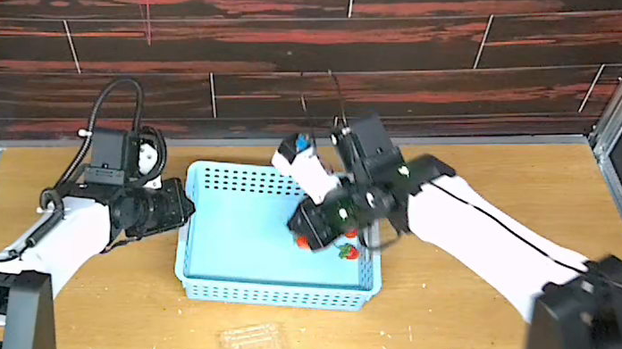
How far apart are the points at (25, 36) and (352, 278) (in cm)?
65.8
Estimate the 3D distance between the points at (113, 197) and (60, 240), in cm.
11.4
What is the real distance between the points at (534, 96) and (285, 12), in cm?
49.9
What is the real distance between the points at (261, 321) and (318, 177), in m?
0.262
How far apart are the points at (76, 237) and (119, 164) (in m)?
0.161
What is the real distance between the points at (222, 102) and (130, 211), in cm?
44.5
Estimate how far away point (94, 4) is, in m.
1.012
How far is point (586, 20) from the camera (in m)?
1.051
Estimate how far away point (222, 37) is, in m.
1.063
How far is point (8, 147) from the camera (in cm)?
122.9
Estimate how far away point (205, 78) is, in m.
1.133
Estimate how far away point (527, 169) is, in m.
1.181
